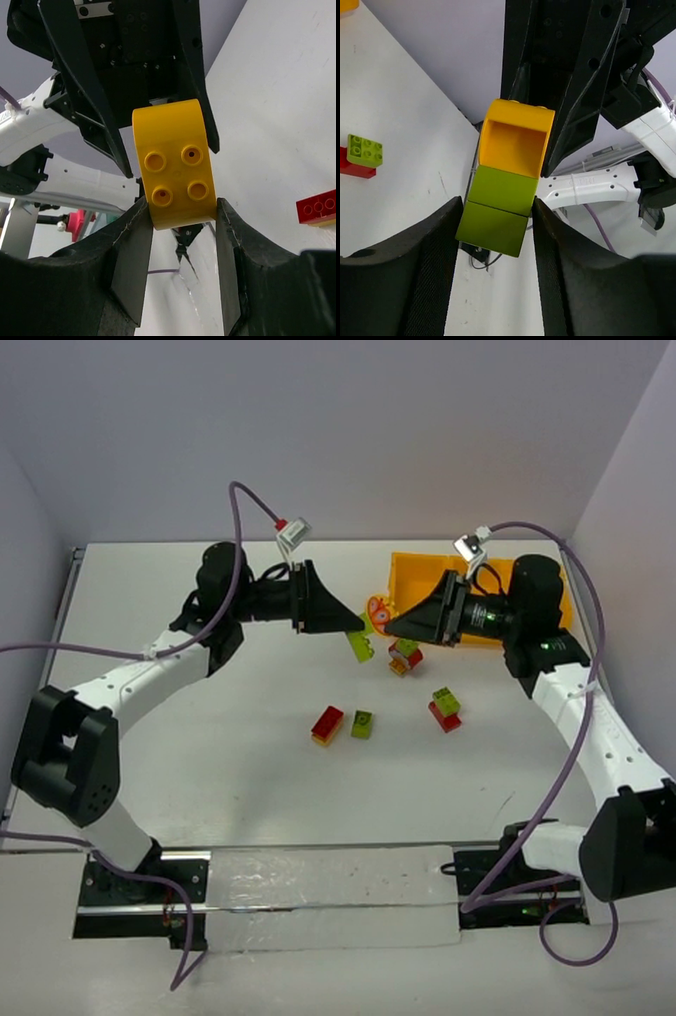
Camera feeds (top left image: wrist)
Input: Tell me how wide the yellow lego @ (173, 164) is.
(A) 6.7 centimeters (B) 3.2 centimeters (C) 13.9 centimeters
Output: (B) 3.2 centimeters
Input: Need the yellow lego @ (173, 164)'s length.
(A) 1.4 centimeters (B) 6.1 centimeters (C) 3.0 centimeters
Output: (B) 6.1 centimeters
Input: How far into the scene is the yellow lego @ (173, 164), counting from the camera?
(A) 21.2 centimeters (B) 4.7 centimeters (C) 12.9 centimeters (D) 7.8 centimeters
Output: (C) 12.9 centimeters
